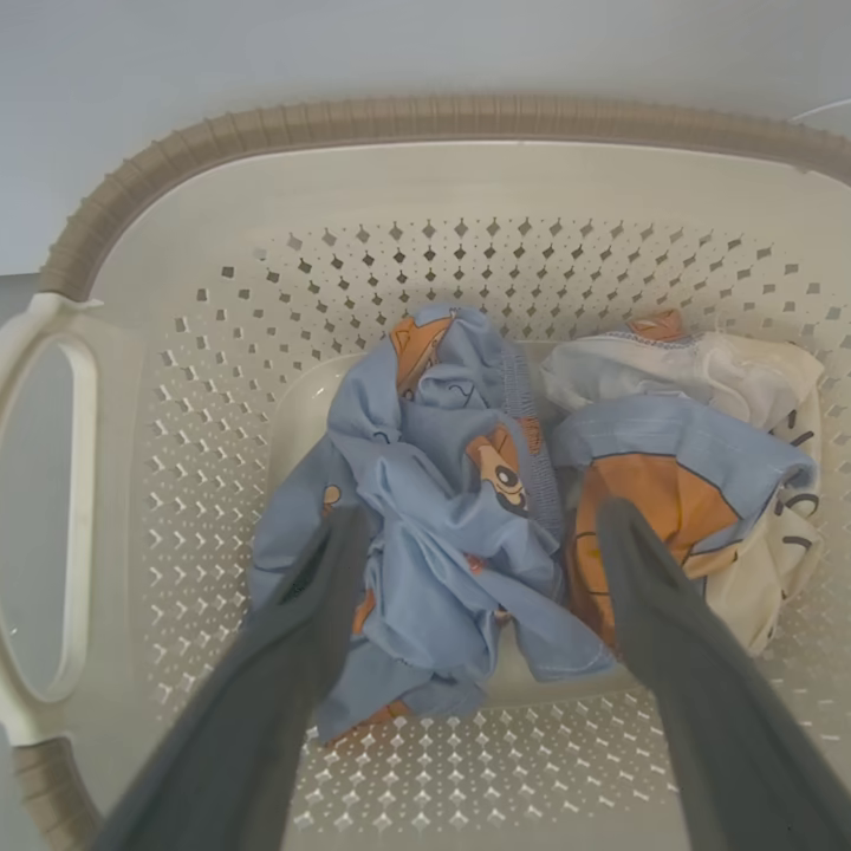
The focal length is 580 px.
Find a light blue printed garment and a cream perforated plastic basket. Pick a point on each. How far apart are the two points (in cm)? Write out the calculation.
Light blue printed garment: pixel (450, 453), depth ≈ 20.0 cm
Cream perforated plastic basket: pixel (566, 214), depth ≈ 21.5 cm
Difference across the image ≈ 9.7 cm
Depth difference = 21.5 - 20.0 = 1.5 cm
Straight-line distance = √(difference across the image² + depth difference²) = √(9.7² + 1.5²) = 9.8 cm
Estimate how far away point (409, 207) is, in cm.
20.3
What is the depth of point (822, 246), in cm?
21.1
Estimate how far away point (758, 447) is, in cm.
21.0
